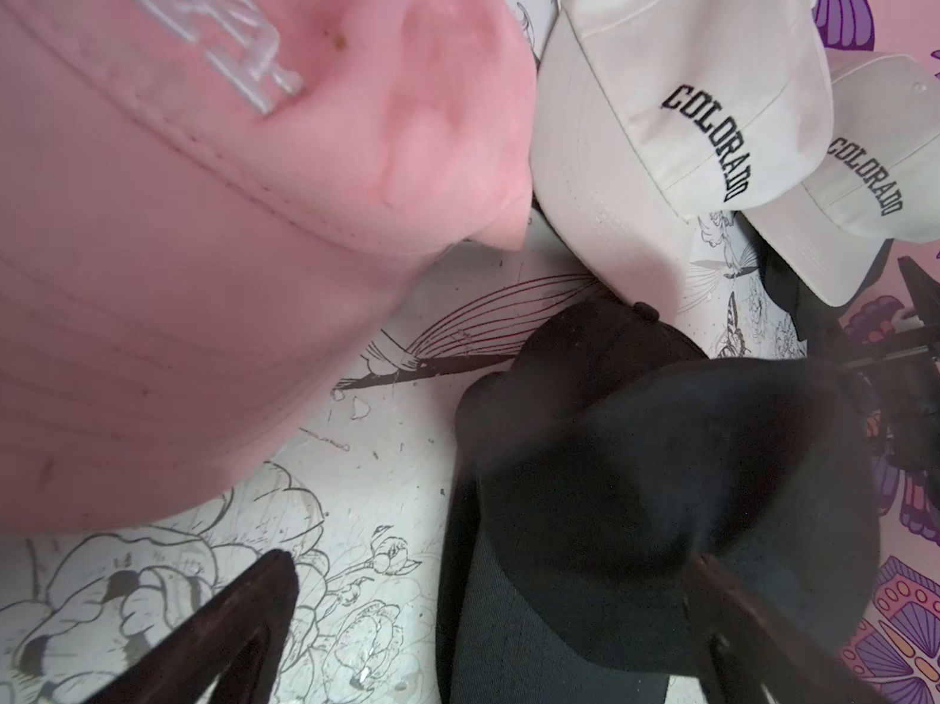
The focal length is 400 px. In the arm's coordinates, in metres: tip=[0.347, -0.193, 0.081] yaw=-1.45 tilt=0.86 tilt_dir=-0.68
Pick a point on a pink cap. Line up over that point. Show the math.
Pink cap: pixel (215, 171)
Where the gripper would land: (370, 507)
Error right in the picture ≈ -0.057 m
Error up in the picture ≈ 0.081 m
Picture right, in the arm's axes = (cos(yaw), sin(yaw)) = (cos(-1.45), sin(-1.45)) = (0.121, -0.993)
Picture up, in the arm's axes = (-sin(yaw), cos(yaw)) = (0.993, 0.121)
Move = error right · picture right + error up · picture up = -0.057 · (0.121, -0.993) + 0.081 · (0.993, 0.121) = (0.074, 0.066) m
Goal = tip + move = (0.347, -0.193) + (0.074, 0.066) = (0.421, -0.127) m
Distance to move = √(0.074² + 0.066²) = 0.099 m
Lined up to begin with (within 0.02 m)? 0.099 ≥ 0.02, so no
